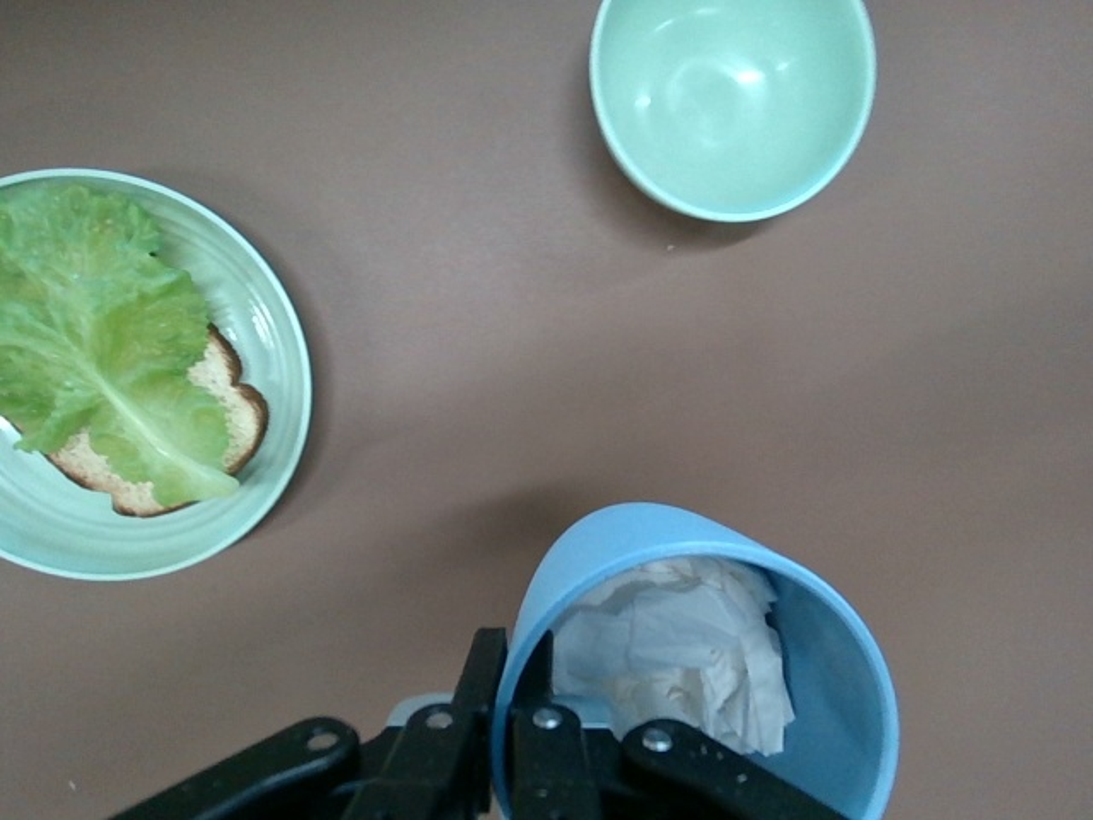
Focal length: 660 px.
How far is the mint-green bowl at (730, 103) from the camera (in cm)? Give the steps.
True span ~ 13.1 cm
Opposite edges: (595, 111), (870, 111)
Span in the image = 870 - 595 = 275 px
Distance = focal length * true span / span in the image = 660 * 13.1 / 275 = 31.4 cm
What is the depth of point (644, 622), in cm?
17.3
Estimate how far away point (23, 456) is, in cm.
33.0
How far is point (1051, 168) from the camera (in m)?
0.380
